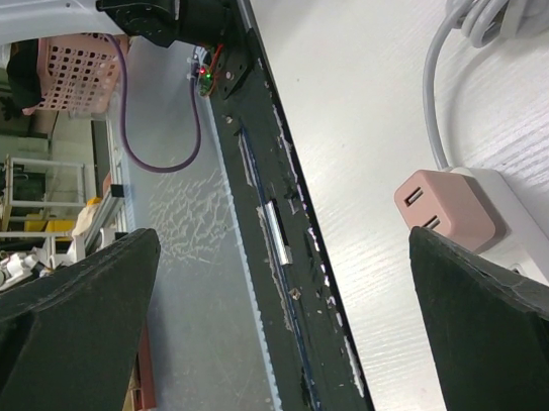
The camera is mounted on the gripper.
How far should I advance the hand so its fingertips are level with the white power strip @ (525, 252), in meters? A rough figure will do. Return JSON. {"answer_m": 0.03}
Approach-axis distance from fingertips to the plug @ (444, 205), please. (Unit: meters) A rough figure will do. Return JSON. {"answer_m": 0.04}
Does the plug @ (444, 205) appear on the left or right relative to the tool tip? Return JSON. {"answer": "right"}
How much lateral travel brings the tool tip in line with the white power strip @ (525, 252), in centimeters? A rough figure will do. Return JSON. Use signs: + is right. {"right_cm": 12}
